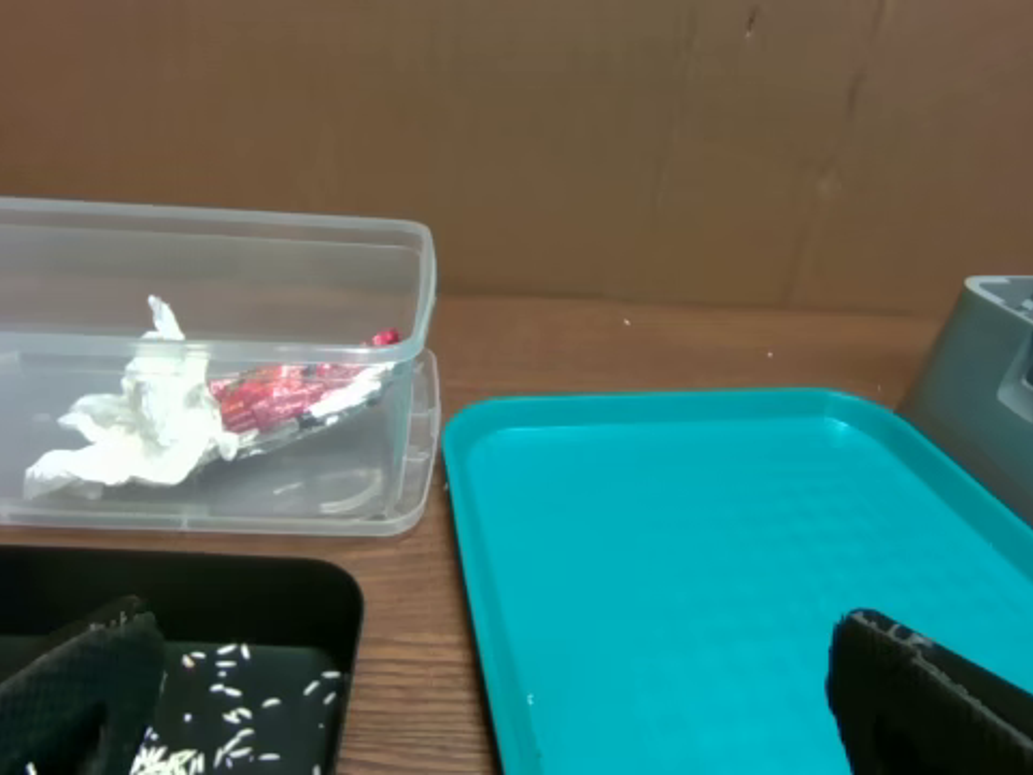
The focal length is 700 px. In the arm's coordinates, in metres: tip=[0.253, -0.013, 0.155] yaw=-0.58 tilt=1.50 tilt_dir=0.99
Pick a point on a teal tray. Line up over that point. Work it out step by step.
Teal tray: pixel (685, 524)
Going straight down, the gripper lands: below the picture
Offset right in the picture ≈ 0.114 m
Offset up in the picture ≈ 0.220 m
Picture right, in the arm's axes = (cos(yaw), sin(yaw)) = (cos(-0.58), sin(-0.58)) = (0.836, -0.548)
Picture up, in the arm's axes = (-sin(yaw), cos(yaw)) = (0.548, 0.836)
Move = offset right × picture right + offset up × picture up = 0.114 × (0.836, -0.548) + 0.220 × (0.548, 0.836) = (0.216, 0.121) m
New position = tip + move = (0.253, -0.013) + (0.216, 0.121) = (0.469, 0.108) m
Distance to move = √(0.216² + 0.121²) = 0.248 m
Lined up already (within 0.02 m)? 0.248 ≥ 0.02, so no
